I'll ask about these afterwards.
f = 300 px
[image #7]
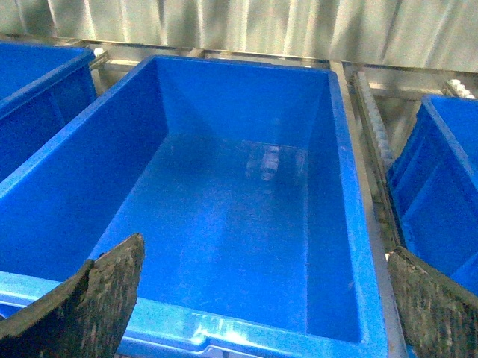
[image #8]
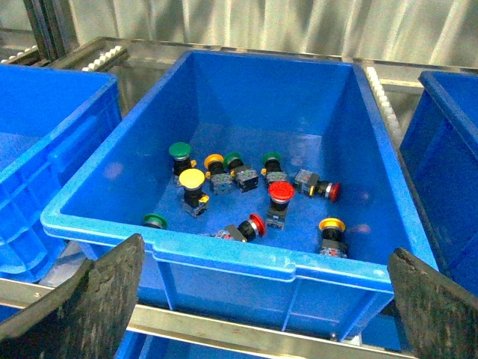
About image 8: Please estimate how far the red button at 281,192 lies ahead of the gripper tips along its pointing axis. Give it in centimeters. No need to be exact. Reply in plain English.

That'd be 31 cm.

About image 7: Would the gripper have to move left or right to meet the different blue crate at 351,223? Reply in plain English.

I'm going with right.

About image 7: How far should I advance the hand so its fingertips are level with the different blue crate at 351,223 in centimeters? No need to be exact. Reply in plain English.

Around 14 cm forward.

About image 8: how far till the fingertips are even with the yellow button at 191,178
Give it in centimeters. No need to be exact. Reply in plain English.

About 33 cm.

